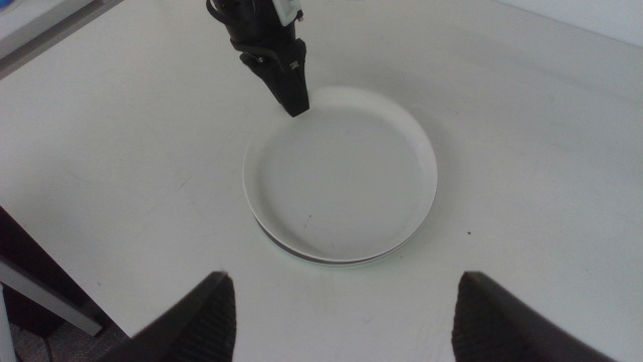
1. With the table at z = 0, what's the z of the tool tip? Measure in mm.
261 mm.
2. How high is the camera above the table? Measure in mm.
376 mm.
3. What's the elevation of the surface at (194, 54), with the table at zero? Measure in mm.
0 mm.
